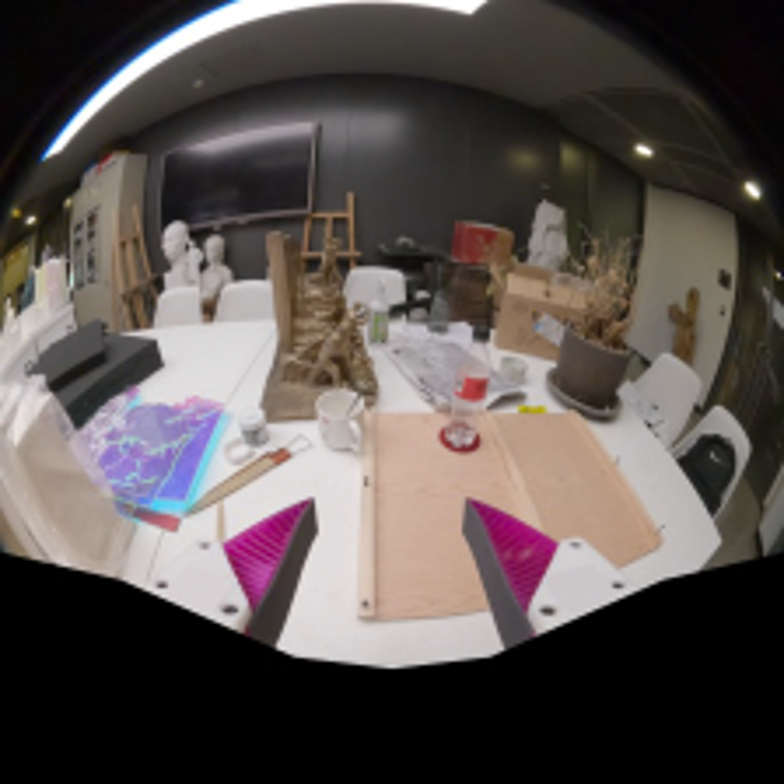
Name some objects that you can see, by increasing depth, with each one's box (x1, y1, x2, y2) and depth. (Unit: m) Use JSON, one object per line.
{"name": "clear bottle with red cap", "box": [441, 326, 490, 452], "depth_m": 0.505}
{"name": "small glass jar", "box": [238, 410, 270, 448], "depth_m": 0.538}
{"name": "wooden drawing board", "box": [360, 413, 662, 620], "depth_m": 0.540}
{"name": "white mug", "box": [315, 388, 364, 452], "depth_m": 0.602}
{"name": "brown sculpture", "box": [262, 231, 378, 420], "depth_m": 0.659}
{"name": "cardboard box", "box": [494, 266, 584, 360], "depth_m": 0.938}
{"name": "white chair", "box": [214, 280, 273, 322], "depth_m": 1.431}
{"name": "white chair", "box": [154, 287, 203, 329], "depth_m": 1.493}
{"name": "wall-mounted television", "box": [161, 122, 318, 231], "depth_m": 1.745}
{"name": "white chair", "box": [343, 266, 406, 308], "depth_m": 1.820}
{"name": "cardboard box", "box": [452, 220, 514, 266], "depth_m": 1.974}

